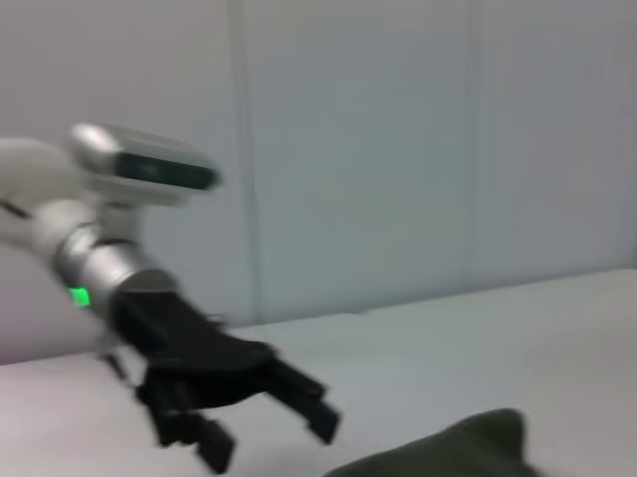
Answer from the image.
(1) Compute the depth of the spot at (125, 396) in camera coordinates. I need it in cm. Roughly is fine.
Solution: About 67 centimetres
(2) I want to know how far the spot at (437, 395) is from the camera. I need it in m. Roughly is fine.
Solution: About 0.66 metres
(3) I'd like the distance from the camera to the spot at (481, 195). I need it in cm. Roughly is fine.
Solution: About 102 centimetres
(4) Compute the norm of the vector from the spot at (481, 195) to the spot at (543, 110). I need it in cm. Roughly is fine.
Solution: About 18 centimetres
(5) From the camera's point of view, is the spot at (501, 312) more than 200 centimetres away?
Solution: No
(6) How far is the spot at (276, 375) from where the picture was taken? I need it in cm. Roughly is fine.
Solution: About 43 centimetres
